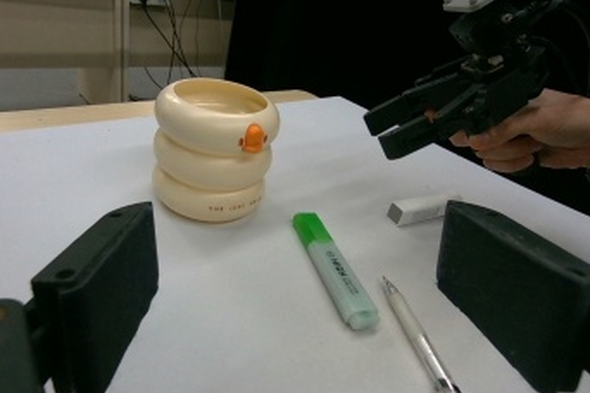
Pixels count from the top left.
Query: Tell me how wide the highlighter at x=335, y=268 is. Reply in plain English.
Result: I'd say 2.3cm.
